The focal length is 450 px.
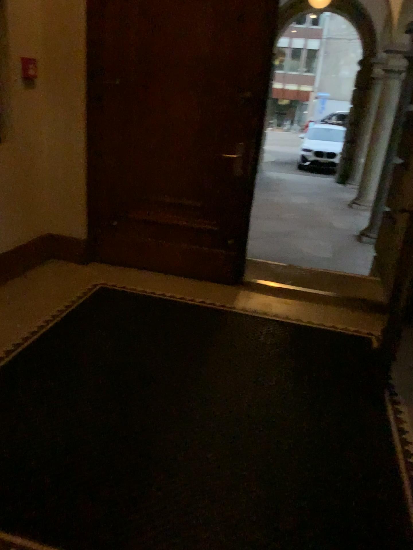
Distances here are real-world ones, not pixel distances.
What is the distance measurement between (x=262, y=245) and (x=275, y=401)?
2532 mm

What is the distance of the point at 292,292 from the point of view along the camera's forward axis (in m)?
3.63

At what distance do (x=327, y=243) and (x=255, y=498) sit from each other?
11.8 feet

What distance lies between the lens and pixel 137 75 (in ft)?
11.0

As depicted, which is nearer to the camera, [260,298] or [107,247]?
[260,298]

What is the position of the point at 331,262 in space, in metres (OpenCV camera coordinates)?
(1.23, -0.07, 4.45)

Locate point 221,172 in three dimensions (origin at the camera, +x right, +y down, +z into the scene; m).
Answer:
(0.12, -0.74, 3.46)

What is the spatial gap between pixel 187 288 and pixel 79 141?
56.7 inches

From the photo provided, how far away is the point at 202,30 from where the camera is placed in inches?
125

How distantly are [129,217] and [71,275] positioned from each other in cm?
67

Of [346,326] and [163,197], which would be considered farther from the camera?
[163,197]

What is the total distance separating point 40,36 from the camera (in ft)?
10.8

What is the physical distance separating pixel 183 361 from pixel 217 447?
0.70 m

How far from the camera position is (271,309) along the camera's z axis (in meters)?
3.36

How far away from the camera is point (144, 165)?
11.8 ft

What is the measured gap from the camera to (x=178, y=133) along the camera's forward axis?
3.45 meters

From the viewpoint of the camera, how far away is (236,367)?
261 cm

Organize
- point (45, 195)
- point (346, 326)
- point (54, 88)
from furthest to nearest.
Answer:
point (45, 195)
point (54, 88)
point (346, 326)

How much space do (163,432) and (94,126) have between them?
2491mm

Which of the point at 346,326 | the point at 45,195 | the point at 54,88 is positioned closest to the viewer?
the point at 346,326

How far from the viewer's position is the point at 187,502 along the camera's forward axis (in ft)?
5.58

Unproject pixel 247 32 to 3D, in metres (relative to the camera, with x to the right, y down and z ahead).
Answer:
(0.28, -1.61, 3.09)
